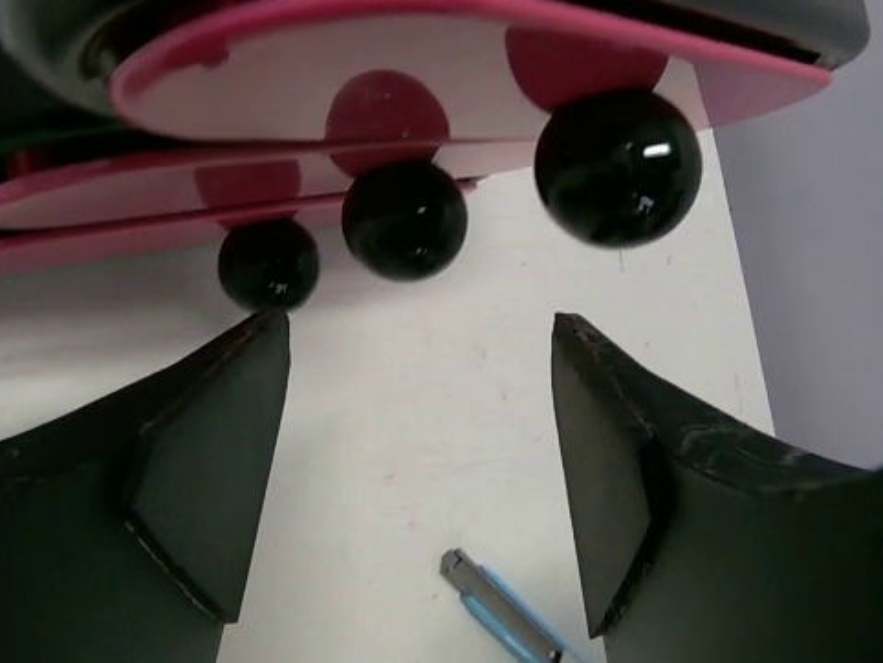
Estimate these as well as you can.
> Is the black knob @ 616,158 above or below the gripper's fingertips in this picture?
above
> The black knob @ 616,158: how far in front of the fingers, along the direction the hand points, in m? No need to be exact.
0.01
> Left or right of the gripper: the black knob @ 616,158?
right
